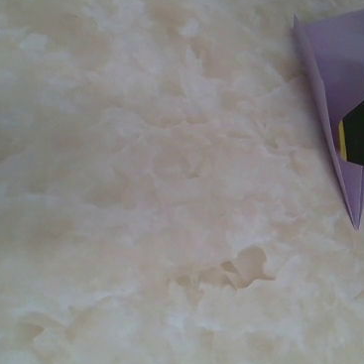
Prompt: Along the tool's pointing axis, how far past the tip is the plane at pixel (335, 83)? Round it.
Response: 31 centimetres forward.

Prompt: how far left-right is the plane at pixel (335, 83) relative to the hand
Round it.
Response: Close to 15 centimetres right.

